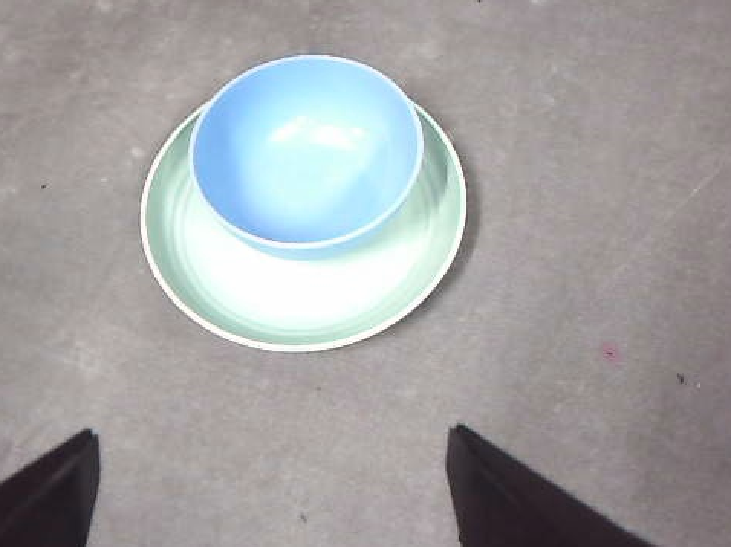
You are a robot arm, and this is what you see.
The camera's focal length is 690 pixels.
> How far forward of the tool tip is the green plate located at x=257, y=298, along the tool axis? (in mm)
289
> Would the gripper have to move left or right to meet the blue bowl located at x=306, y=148?
right
> Estimate how much forward motion is left before the fingertips come level with the blue bowl. (in mm)
365
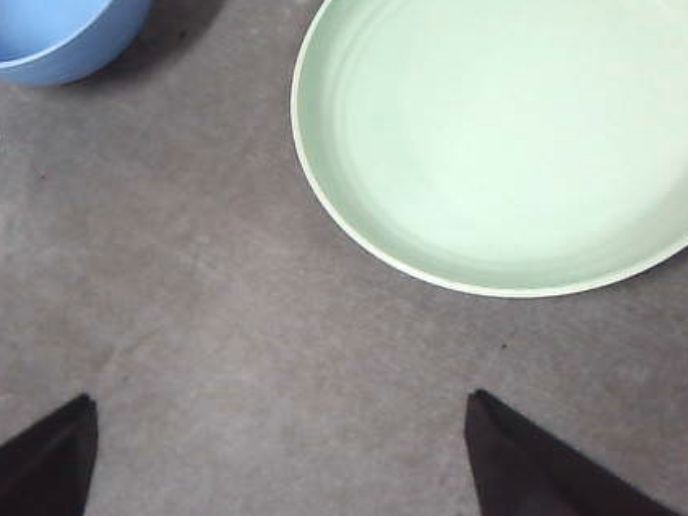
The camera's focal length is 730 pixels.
> How far forward of the tool tip is the green plate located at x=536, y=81, along the tool axis? (in mm)
239
> Would the gripper have to move left or right to meet the blue bowl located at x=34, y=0?
left
> Estimate how much forward motion is left before the fingertips come level with the blue bowl. (in mm)
342
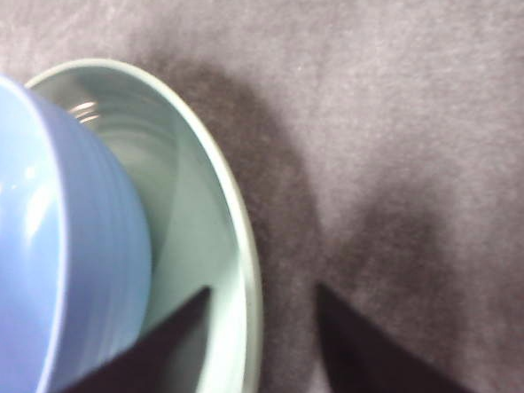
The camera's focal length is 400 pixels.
> How far forward of the tool tip is the green plate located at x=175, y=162, along the tool axis? (in mm)
60
> Would the gripper have to move left or right to meet the green plate?
left
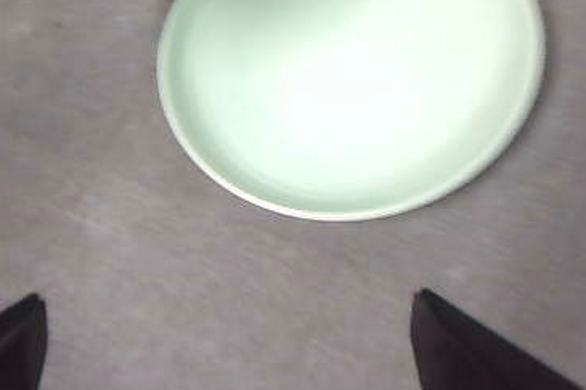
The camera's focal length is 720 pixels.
> How far forward of the tool tip is the green plate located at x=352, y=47, along the tool axis? (in mm)
298
> Would the gripper have to move left or right to meet the green plate?
right
